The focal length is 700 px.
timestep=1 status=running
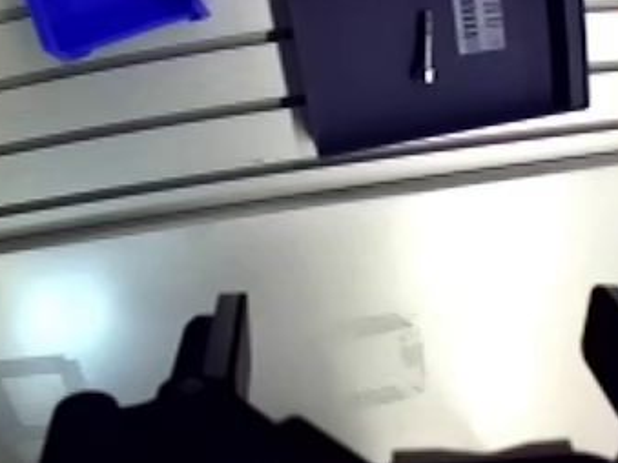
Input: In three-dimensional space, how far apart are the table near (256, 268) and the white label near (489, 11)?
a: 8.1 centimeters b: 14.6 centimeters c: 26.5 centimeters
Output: c: 26.5 centimeters
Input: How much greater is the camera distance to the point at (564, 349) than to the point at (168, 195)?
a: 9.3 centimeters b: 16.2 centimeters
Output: a: 9.3 centimeters
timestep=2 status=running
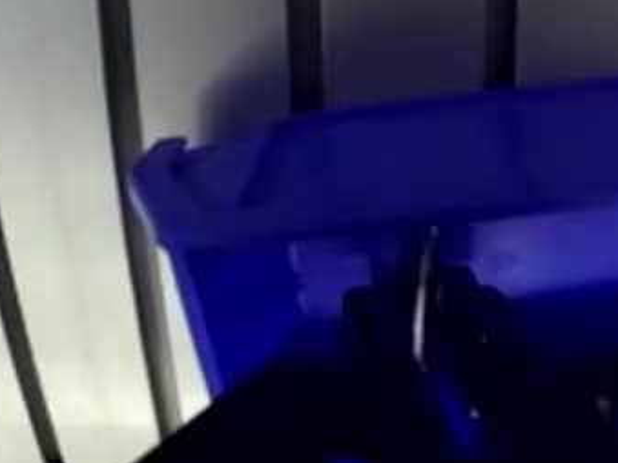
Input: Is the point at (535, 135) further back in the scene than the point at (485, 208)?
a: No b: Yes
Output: b: Yes
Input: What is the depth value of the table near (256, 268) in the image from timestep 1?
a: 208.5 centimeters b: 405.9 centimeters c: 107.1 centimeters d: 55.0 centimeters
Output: d: 55.0 centimeters
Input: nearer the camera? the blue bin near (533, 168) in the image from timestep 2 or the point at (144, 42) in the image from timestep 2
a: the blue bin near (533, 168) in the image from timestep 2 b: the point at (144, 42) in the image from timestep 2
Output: a: the blue bin near (533, 168) in the image from timestep 2
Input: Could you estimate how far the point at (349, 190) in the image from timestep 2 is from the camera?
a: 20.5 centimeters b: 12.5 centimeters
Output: b: 12.5 centimeters
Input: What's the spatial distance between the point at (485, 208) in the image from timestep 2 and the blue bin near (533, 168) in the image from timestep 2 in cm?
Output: 1.9 centimeters.
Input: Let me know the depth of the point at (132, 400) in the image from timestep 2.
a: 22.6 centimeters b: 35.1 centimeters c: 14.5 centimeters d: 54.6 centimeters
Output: a: 22.6 centimeters
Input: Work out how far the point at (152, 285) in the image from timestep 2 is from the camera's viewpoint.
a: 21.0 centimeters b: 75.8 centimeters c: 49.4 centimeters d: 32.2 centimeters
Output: a: 21.0 centimeters
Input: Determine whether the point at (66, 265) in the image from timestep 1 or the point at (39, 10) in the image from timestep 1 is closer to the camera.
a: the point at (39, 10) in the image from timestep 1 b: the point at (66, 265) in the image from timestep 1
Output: a: the point at (39, 10) in the image from timestep 1
